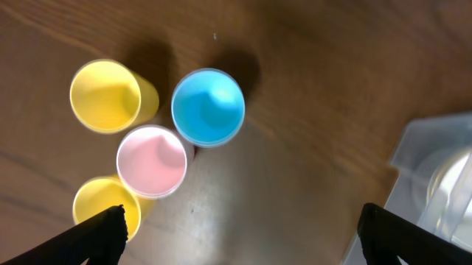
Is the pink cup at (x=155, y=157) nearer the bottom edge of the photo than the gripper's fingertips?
no

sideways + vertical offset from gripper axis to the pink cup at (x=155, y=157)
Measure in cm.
left: 10.6, then down: 9.2

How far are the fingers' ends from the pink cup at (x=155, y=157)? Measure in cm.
23.9

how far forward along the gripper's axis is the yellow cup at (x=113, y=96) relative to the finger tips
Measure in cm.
23.5

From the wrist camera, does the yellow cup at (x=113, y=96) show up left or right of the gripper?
left

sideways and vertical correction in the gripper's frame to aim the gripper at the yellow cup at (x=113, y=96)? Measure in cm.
left: 16.4, then down: 2.3

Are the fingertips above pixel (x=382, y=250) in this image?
yes

